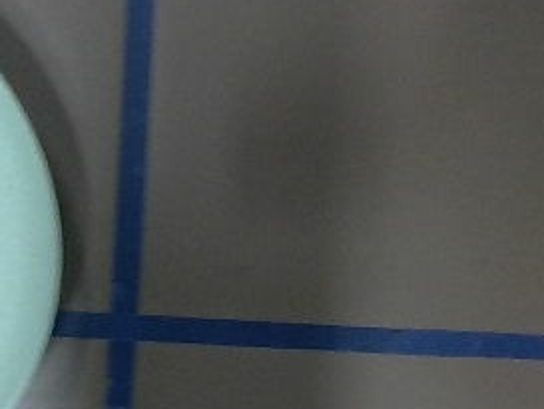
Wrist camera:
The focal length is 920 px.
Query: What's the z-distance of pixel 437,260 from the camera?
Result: 34.2 centimetres
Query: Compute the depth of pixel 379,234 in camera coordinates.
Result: 33.8 centimetres
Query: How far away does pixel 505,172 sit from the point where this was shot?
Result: 33.9 centimetres
